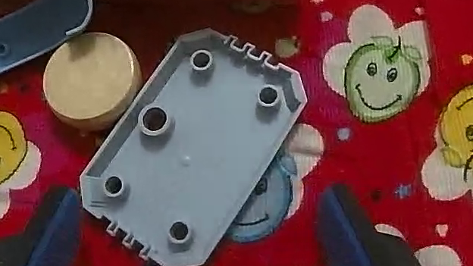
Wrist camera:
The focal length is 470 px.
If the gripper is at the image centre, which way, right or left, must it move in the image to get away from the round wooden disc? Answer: Right.
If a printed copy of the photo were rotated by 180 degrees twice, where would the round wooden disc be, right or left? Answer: Left.
